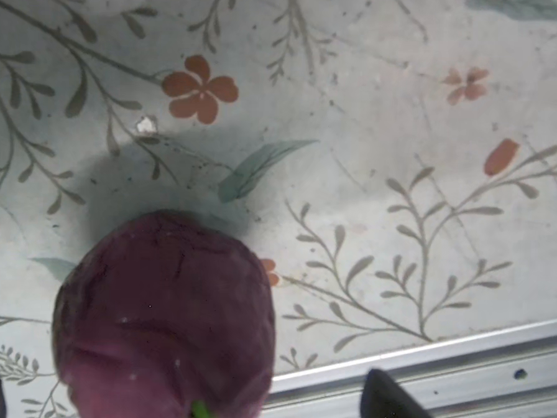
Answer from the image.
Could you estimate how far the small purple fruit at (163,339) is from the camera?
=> The camera's distance to the small purple fruit at (163,339) comes out to 8.9 centimetres.
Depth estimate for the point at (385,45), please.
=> In this image, the depth of the point at (385,45) is roughly 11.1 centimetres.
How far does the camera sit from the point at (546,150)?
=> The point at (546,150) has a depth from the camera of 13.9 centimetres.
